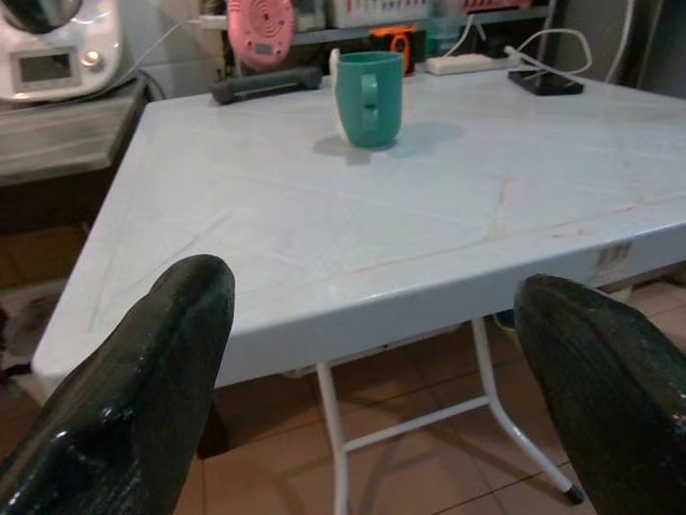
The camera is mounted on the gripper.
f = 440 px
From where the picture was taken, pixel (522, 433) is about 0.862 m away.
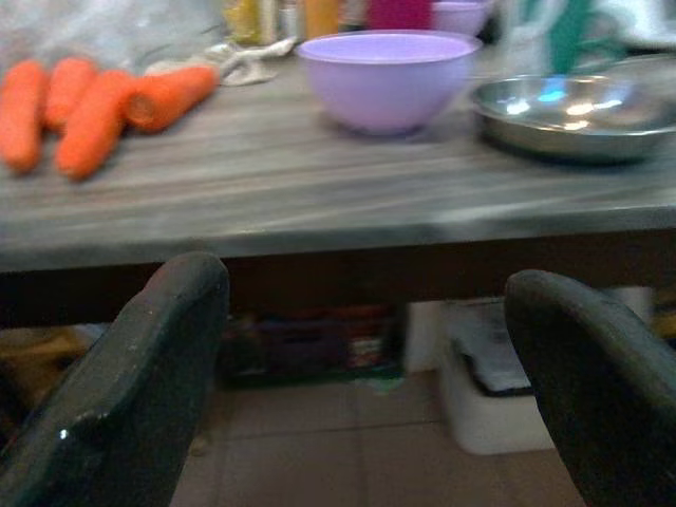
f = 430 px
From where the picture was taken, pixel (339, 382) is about 0.999 m away.
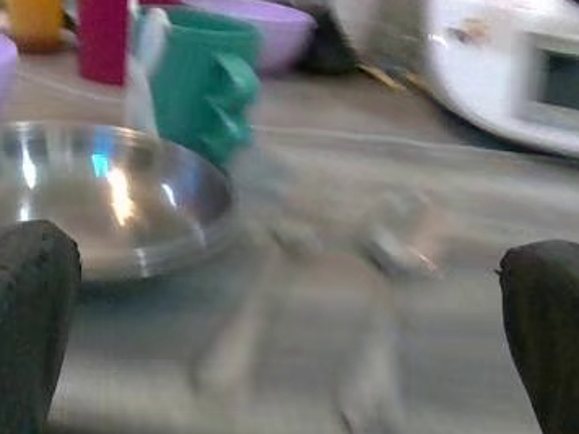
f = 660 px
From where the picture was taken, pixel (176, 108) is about 0.356 m away.
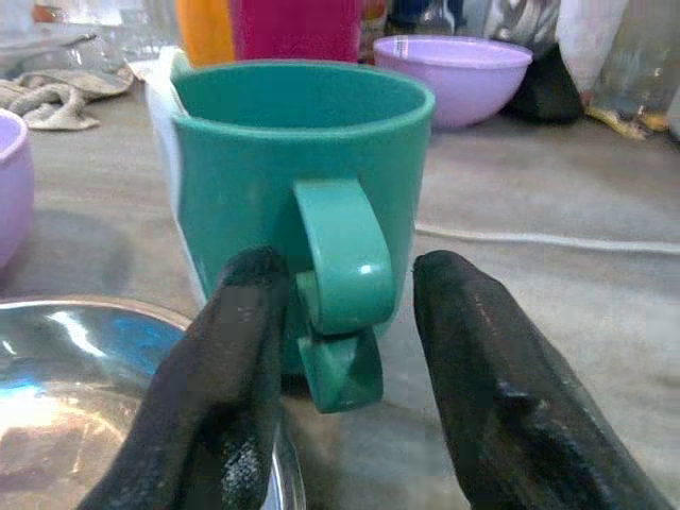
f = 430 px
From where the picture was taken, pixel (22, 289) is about 0.185 m away.
